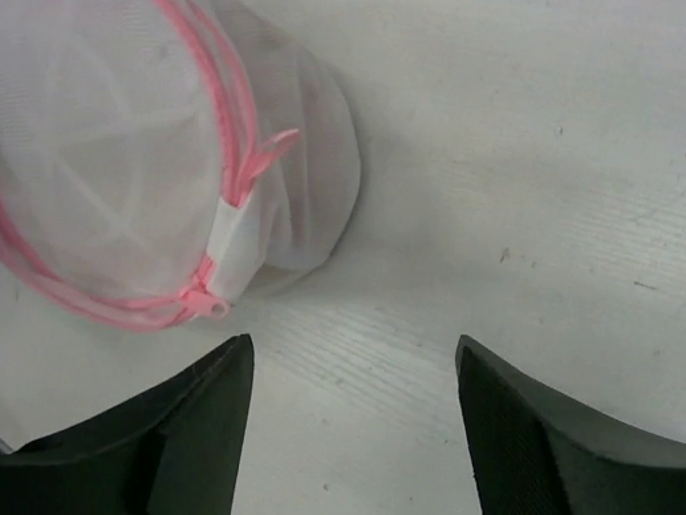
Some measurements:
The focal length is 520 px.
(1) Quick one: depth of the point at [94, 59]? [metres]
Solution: roughly 0.196 metres
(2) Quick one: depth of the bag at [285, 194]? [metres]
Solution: roughly 0.224 metres
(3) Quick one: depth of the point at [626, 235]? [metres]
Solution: roughly 0.230 metres
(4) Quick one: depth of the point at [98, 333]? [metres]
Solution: roughly 0.391 metres
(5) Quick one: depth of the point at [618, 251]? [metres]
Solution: roughly 0.230 metres
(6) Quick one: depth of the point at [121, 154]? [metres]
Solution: roughly 0.202 metres
